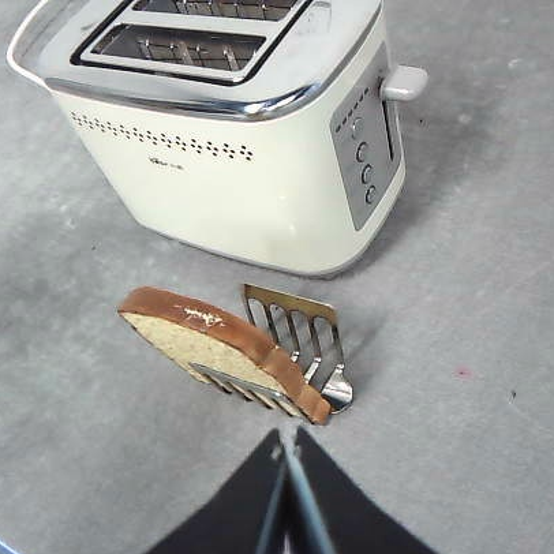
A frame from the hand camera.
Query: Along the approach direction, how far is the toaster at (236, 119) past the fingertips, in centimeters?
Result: I'd say 28.6 centimeters.
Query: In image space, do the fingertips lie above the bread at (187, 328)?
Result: No.
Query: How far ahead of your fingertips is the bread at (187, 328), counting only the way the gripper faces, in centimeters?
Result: 20.7 centimeters along the approach axis.
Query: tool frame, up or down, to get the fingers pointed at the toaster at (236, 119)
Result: The gripper should go up.
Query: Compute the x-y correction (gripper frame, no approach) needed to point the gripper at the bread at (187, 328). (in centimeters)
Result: Move 5.5 centimeters left and 5.0 centimeters down.
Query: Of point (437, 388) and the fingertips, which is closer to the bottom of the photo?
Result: The fingertips are closer to the bottom edge than point (437, 388).
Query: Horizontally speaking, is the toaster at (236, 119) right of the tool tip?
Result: no
